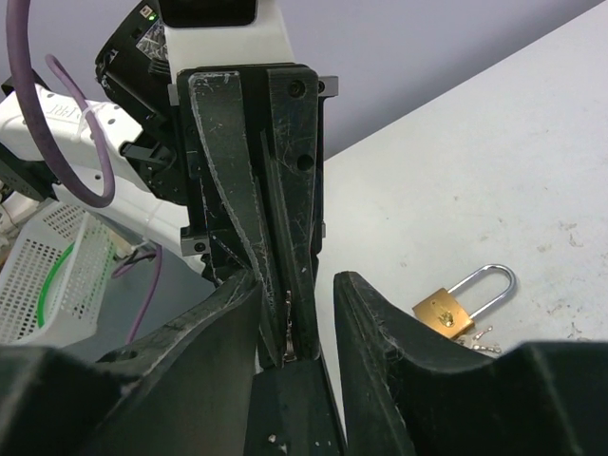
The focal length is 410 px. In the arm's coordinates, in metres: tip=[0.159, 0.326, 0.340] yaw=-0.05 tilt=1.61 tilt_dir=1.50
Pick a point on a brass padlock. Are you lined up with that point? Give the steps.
Brass padlock: pixel (439, 311)
Going straight down, the gripper lands at: (312, 295)
Error right in the image ≈ 0.005 m
Error up in the image ≈ 0.157 m (measured parallel to the ground, though from here the point appears below the landing spot)
Image right, in the arm's axes = (cos(yaw), sin(yaw)) = (cos(-0.05), sin(-0.05)) = (0.999, -0.050)
Image up, in the arm's axes = (-sin(yaw), cos(yaw)) = (0.050, 0.999)
Move = error right × image right + error up × image up = 0.005 × (0.999, -0.050) + 0.157 × (0.050, 0.999) = (0.013, 0.157) m
New position = tip + move = (0.159, 0.326) + (0.013, 0.157) = (0.172, 0.483) m
Length of the move = √(0.013² + 0.157²) = 0.158 m
Lined up (within 0.02 m)? 0.158 ≥ 0.02, so no
